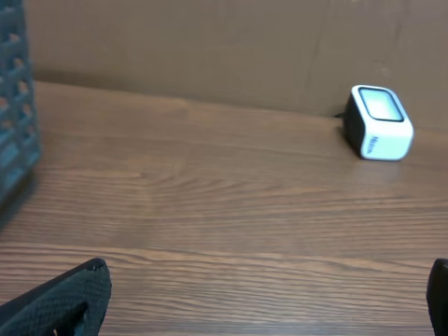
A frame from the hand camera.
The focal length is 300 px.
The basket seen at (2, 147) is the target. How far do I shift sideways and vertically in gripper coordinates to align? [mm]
The gripper should go 219 mm left and 23 mm down.
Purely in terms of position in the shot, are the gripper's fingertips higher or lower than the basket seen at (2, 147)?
In the shot, the gripper's fingertips appear lower than the basket seen at (2, 147).
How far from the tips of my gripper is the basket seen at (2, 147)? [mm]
I'd put it at 274 mm.
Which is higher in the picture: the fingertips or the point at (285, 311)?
The fingertips are higher in the picture.
